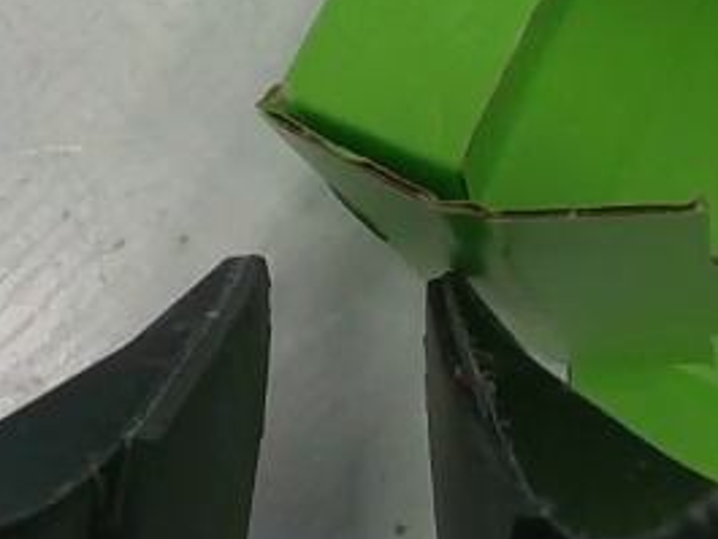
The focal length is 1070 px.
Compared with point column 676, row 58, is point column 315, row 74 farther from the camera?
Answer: no
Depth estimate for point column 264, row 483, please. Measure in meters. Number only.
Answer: 0.175
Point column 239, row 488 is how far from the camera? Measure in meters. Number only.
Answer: 0.125
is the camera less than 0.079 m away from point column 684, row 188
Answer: no
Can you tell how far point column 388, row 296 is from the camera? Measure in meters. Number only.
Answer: 0.184
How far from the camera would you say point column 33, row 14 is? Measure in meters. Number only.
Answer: 0.178
